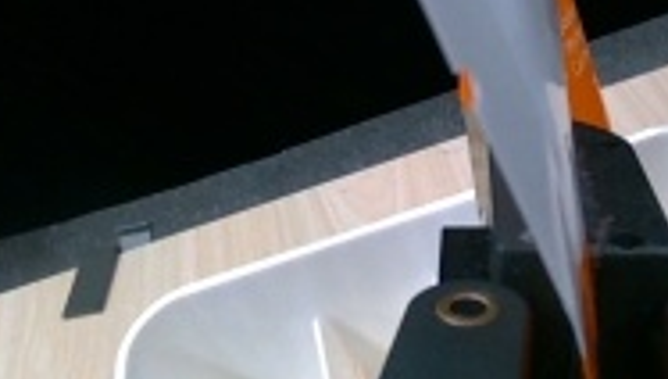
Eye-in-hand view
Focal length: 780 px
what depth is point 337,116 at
Roughly 116.5 centimeters from the viewpoint.
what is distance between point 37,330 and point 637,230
Somewhere around 41.7 centimeters.
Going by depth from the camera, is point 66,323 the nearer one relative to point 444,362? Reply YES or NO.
NO
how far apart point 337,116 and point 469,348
It's about 110.6 centimeters.
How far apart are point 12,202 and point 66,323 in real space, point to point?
It's about 84.8 centimeters.
